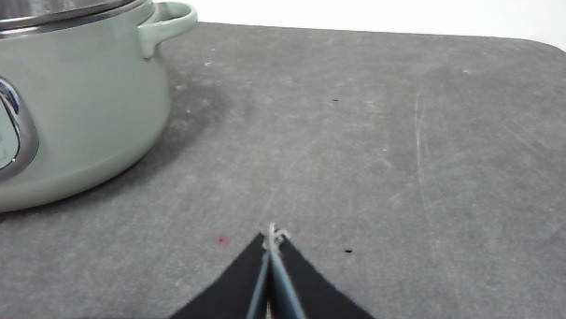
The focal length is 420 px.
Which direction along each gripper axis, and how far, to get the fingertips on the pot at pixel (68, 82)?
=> 0.130 m to the left, 0.021 m up and 0.152 m forward.
